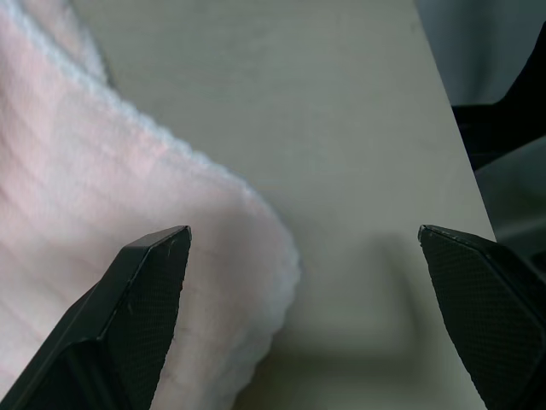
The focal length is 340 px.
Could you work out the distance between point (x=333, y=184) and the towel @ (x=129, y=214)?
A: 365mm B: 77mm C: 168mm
B: 77mm
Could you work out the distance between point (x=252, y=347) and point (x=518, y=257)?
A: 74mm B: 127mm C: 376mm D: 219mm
A: 74mm
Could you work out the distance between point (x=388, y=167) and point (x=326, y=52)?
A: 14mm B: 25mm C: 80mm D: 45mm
C: 80mm
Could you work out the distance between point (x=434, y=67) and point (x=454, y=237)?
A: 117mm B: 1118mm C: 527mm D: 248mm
A: 117mm
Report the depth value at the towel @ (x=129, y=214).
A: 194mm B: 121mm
B: 121mm
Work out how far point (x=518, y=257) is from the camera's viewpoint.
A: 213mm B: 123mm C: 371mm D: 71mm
D: 71mm
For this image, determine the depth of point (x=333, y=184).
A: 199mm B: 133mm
B: 133mm
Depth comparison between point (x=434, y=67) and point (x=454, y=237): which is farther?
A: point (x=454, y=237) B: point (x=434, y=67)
B: point (x=434, y=67)
